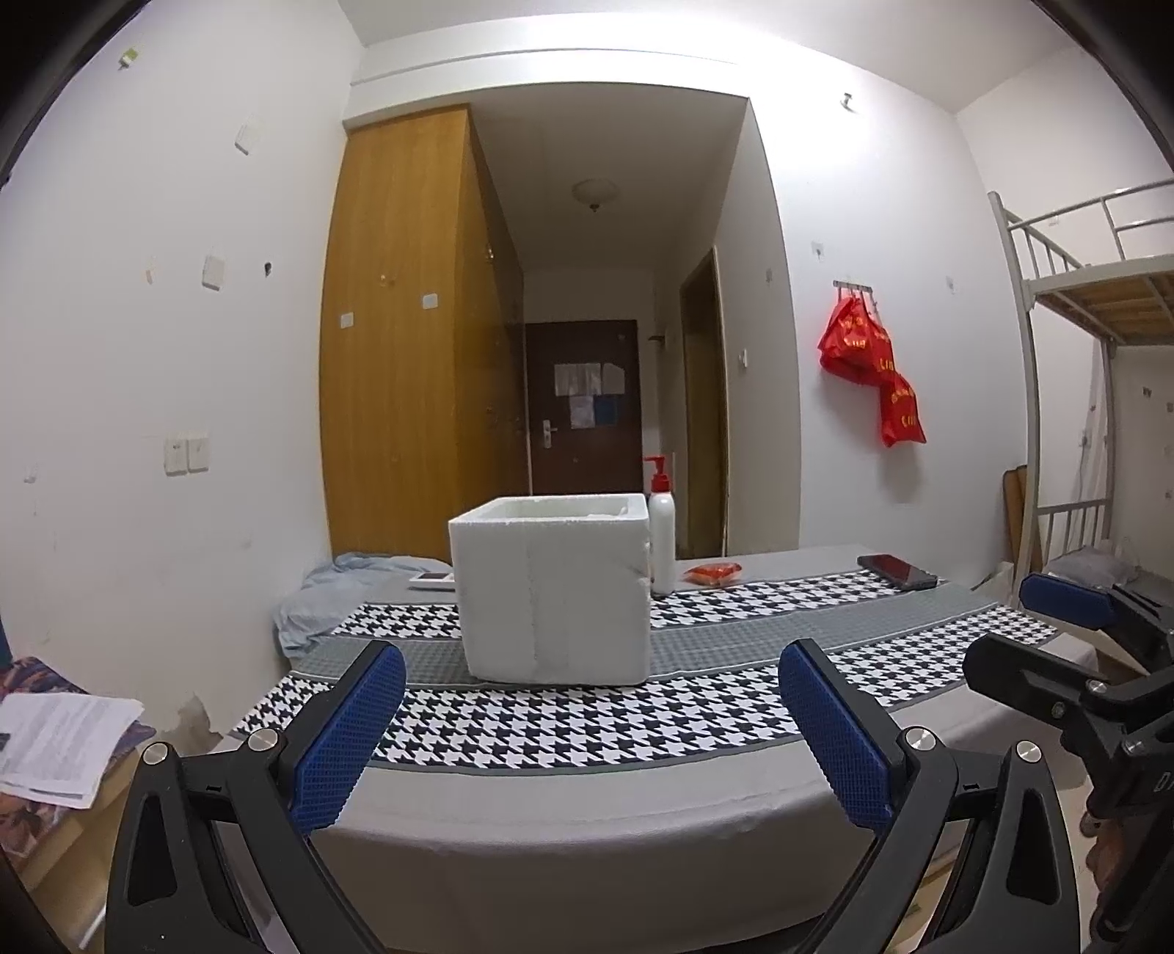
[request] How wide does the white foam box at x=552, y=574 measure in centimeters?
[reply] Around 17.4 centimeters.
[request] Can you tell how far the black phone at x=902, y=574 is from the camera in centimeters?
[reply] Around 59.0 centimeters.
[request] How far apart, point to point, are the black phone at x=902, y=574 and the white foam box at x=552, y=574 in centimeters?
[reply] Around 56.9 centimeters.
